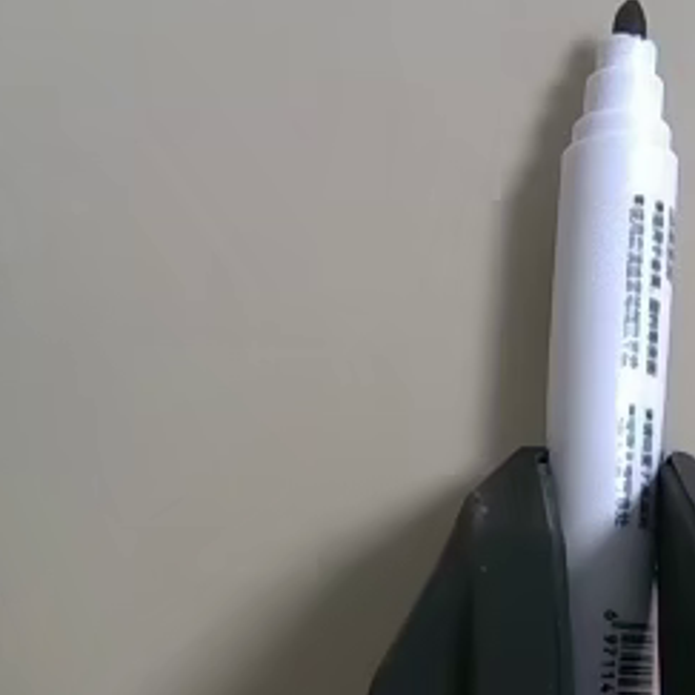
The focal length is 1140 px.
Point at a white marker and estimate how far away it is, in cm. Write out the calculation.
Location: (619, 198)
Edges: (556, 479), (653, 483)
Size in the image = sqrt((653 - 556)^2 + (483 - 479)^2) = 97 px
Actual size ≈ 1.0 cm
Depth = focal length * actual size / size in the image = 1140 * 1.0 / 97 = 11.8 cm
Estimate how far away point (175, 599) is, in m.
0.13
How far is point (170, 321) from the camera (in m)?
0.14
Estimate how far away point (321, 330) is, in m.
0.14
